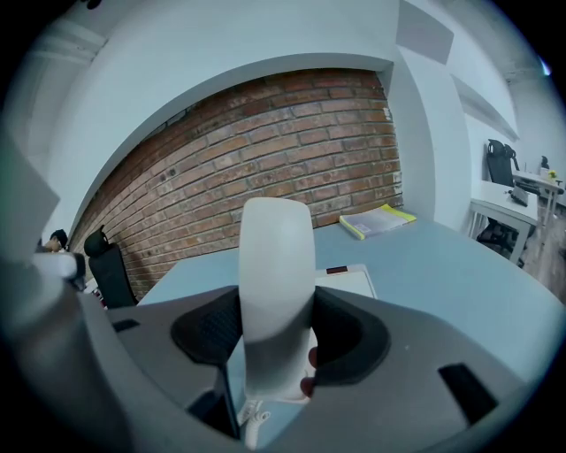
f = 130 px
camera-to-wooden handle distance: not in frame
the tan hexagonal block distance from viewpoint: not in view
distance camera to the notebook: 455 mm
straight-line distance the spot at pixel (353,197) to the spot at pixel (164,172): 913 mm
